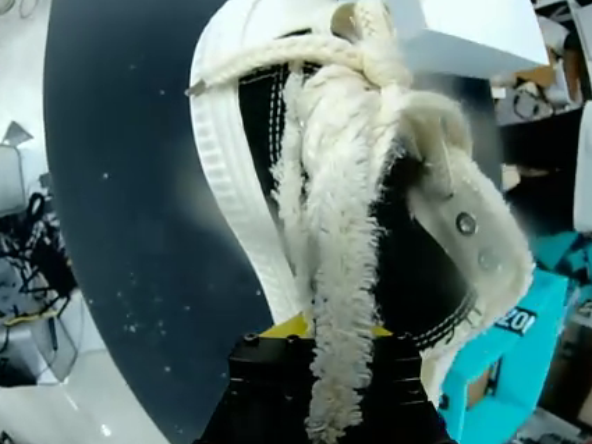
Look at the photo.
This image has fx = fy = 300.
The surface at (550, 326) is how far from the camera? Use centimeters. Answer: 36.6 cm from the camera.
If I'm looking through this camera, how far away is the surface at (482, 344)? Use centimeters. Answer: Somewhere near 30.5 cm.
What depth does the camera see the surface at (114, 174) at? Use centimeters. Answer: Roughly 26.8 cm from the viewpoint.
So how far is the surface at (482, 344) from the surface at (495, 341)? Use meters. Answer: My estimate is 0.018 m.
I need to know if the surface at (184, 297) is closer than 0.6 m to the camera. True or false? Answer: true
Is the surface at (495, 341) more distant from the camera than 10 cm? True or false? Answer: true
